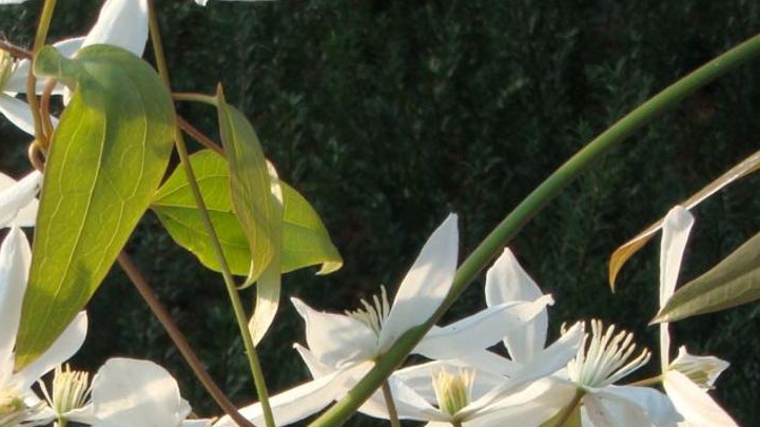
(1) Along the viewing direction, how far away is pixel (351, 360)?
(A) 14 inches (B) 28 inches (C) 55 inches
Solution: A
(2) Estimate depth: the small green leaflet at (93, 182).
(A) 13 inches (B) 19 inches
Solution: A
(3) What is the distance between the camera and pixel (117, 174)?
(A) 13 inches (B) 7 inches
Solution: A
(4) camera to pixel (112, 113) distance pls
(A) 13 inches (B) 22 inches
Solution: A
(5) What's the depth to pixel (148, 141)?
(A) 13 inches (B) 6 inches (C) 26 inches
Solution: A
